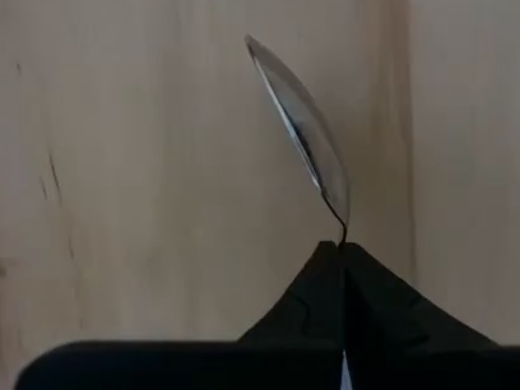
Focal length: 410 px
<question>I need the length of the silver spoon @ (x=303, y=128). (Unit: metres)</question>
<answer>About 0.051 metres.</answer>
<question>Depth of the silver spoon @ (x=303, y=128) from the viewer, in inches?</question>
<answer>Its depth is about 4.3 inches.</answer>
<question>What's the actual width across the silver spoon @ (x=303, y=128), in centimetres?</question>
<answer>Best guess: 1.0 centimetres.</answer>
